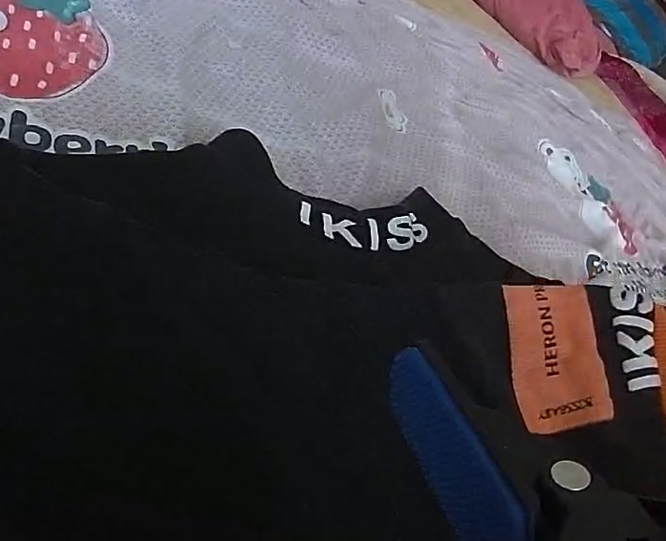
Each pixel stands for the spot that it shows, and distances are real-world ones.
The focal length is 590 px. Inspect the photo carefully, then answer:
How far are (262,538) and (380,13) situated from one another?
55.2cm

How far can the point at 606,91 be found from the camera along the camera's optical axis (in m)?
1.180

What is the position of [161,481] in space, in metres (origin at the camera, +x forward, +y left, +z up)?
(0.151, 0.044, -0.059)

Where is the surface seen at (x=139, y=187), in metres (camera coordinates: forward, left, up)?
(0.227, 0.078, 0.033)

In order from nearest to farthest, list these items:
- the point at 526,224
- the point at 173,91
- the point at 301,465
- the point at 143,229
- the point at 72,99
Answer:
1. the point at 301,465
2. the point at 143,229
3. the point at 72,99
4. the point at 173,91
5. the point at 526,224

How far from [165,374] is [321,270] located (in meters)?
0.111

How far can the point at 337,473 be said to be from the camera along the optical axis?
0.188m

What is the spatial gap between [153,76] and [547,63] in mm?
857

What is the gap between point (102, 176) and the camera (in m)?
0.220

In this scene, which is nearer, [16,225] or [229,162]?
[16,225]

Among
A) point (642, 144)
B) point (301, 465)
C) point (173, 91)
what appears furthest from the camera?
point (642, 144)

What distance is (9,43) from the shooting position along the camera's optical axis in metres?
0.248

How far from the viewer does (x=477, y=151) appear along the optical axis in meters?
0.476

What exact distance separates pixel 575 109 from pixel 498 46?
14.7cm

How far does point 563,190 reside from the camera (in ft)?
1.777

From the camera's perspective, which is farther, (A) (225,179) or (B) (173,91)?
(B) (173,91)

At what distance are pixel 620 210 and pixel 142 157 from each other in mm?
582

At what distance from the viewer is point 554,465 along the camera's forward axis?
8.0 cm

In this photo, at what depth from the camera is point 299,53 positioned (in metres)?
0.402

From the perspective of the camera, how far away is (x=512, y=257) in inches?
15.83

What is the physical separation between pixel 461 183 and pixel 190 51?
0.213 metres

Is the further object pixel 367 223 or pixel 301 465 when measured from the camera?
pixel 367 223

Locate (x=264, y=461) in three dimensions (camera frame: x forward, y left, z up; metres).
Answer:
(0.175, 0.019, -0.059)
